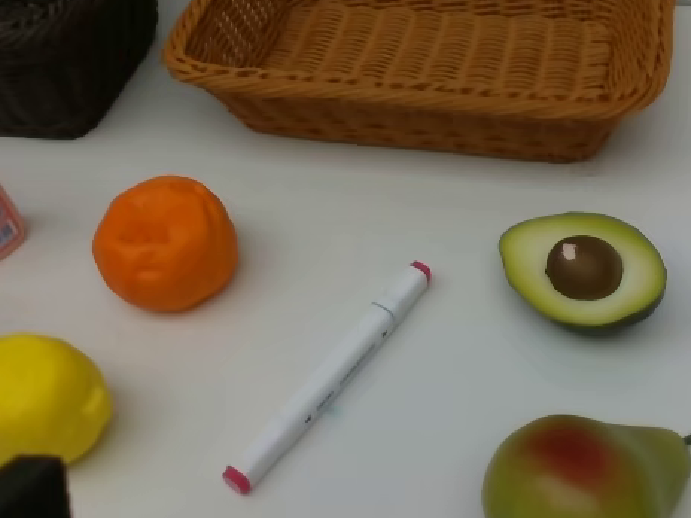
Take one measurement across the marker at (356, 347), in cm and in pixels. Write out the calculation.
True size ≈ 14.9 cm
Endpoints: (234, 488), (426, 268)
Size in pixels = √((426 - 234)² + (488 - 268)²) = 292 px
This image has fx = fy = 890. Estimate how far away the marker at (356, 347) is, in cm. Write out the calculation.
Distance from the camera = focal length · true size / size in pixels = 890 · 14.9 / 292 = 45.4 cm
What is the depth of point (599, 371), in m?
0.438
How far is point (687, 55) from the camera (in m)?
0.599
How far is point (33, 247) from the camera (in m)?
0.533
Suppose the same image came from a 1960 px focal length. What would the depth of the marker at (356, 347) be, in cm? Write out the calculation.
Distance from the camera = focal length · true size / size in pixels = 1960 · 14.9 / 292 = 100.0 cm
